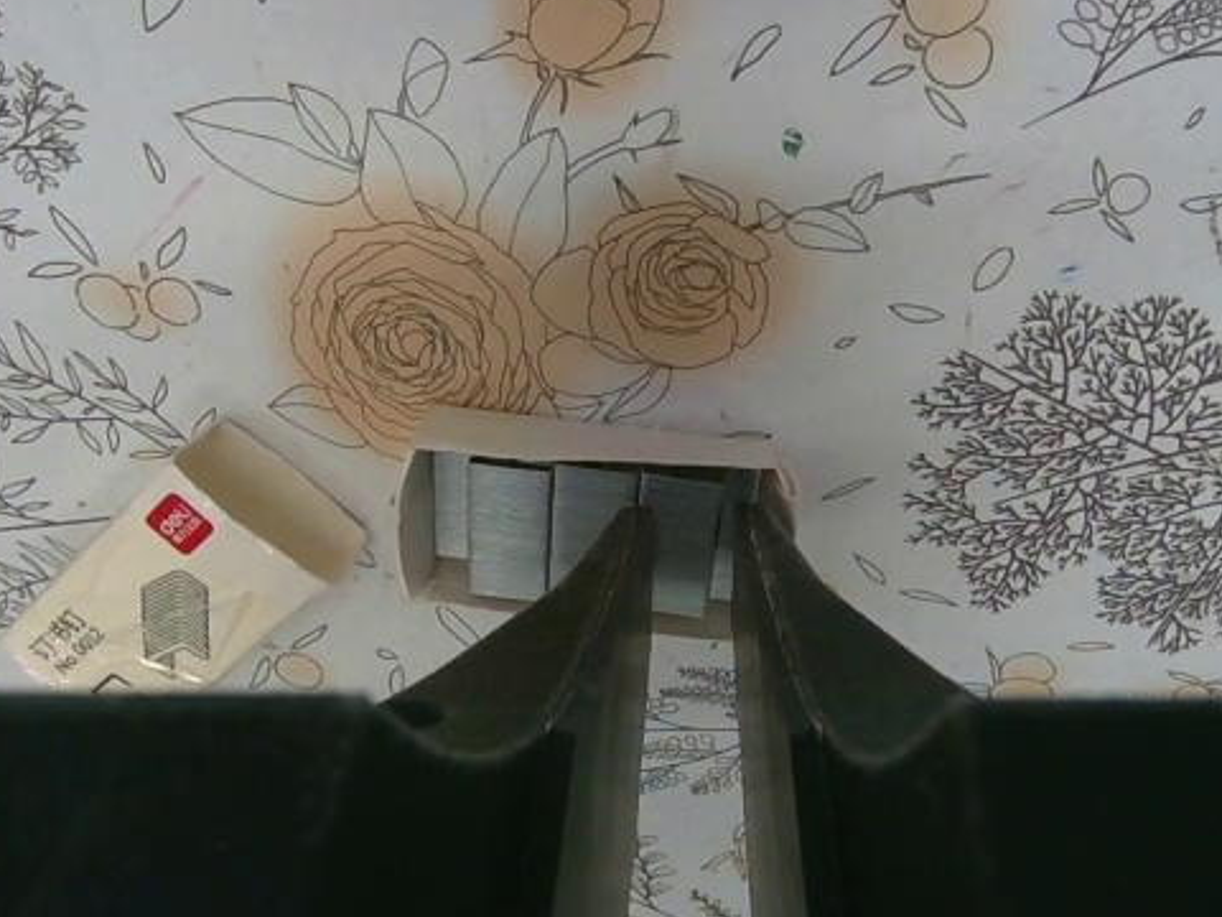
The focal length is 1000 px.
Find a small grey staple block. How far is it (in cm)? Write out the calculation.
Pixel: (510, 500)
Endpoints: (469, 529), (548, 529)
Apparent size = 548 − 469 = 79 px
Physical size ≈ 1.2 cm
Depth = focal length × physical size / apparent size = 1000 × 1.2 / 79 = 15.2 cm
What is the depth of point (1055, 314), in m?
0.14
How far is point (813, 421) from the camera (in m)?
0.15
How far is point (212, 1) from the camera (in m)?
0.13
